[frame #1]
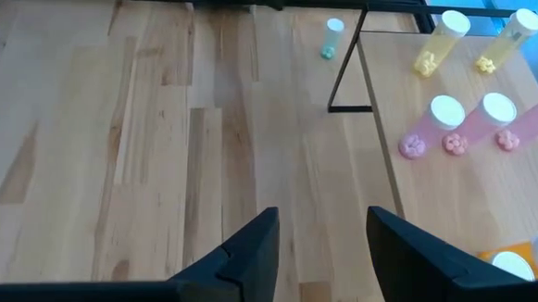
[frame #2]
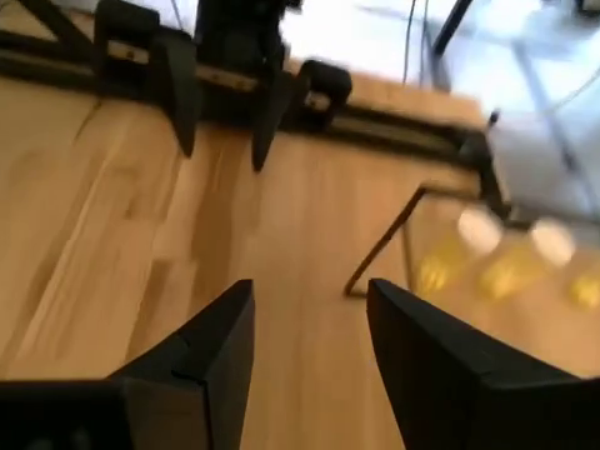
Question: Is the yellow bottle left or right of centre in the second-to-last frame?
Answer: Right

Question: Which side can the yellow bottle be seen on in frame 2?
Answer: Right

